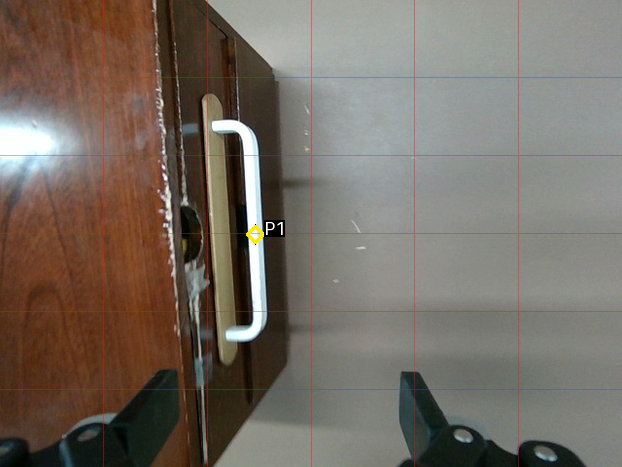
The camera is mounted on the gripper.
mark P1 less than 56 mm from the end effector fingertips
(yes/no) no
